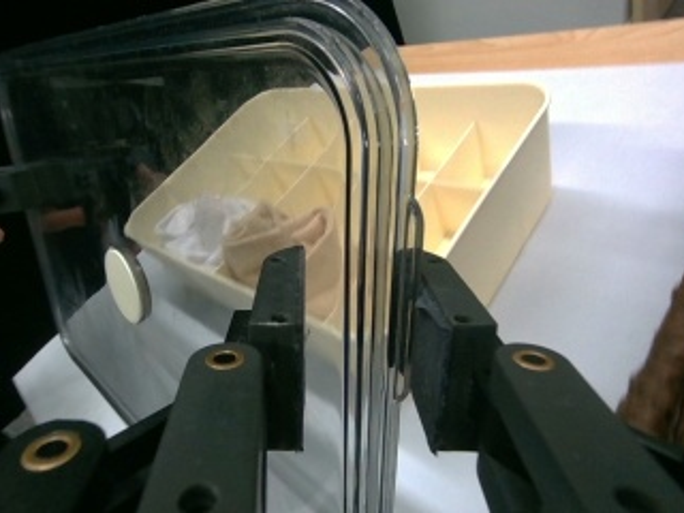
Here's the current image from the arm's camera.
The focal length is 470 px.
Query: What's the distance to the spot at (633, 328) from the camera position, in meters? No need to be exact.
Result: around 0.24 m
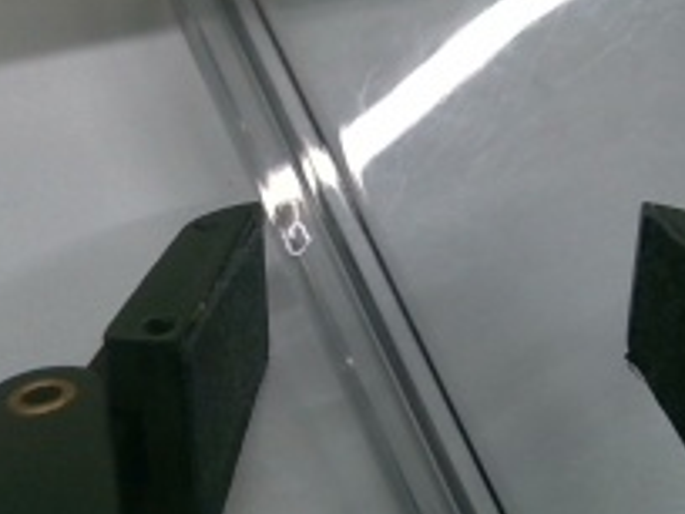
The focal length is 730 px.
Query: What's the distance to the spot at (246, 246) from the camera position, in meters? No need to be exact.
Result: around 0.08 m
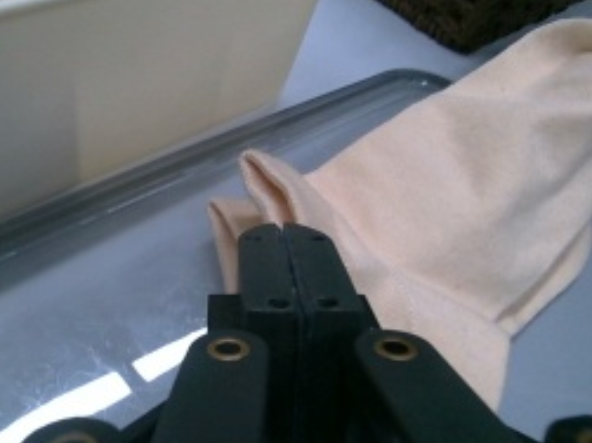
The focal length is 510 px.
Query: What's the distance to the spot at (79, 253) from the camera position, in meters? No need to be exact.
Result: around 0.16 m
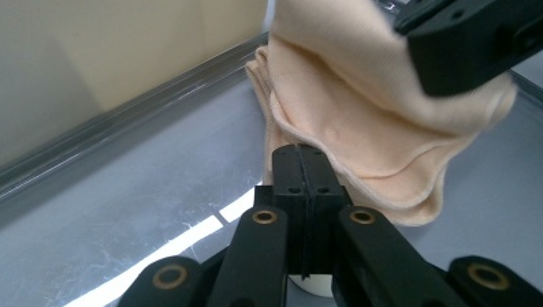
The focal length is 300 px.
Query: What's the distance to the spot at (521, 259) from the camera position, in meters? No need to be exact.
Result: around 0.12 m
